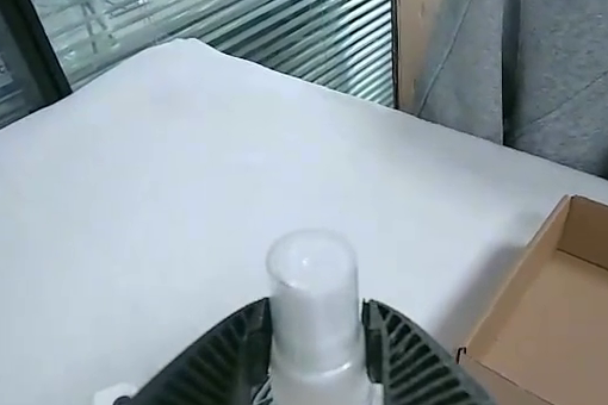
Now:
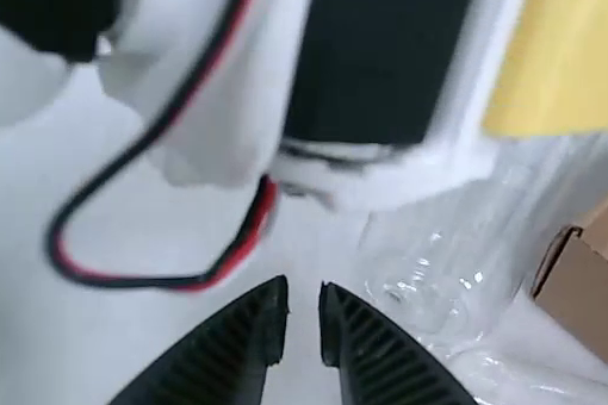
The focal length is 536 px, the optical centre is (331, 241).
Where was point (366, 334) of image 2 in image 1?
on the gripper
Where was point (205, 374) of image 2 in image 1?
on the gripper
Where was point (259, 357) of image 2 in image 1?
on the gripper
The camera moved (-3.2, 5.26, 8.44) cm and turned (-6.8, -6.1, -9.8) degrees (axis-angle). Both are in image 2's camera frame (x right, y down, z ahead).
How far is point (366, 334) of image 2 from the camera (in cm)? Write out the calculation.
Match in image 1: it moves with the camera, so can't triangulate
Estimated depth: about 11.6 cm
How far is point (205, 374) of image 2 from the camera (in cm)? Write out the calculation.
Match in image 1: it moves with the camera, so can't triangulate
Estimated depth: about 10.2 cm
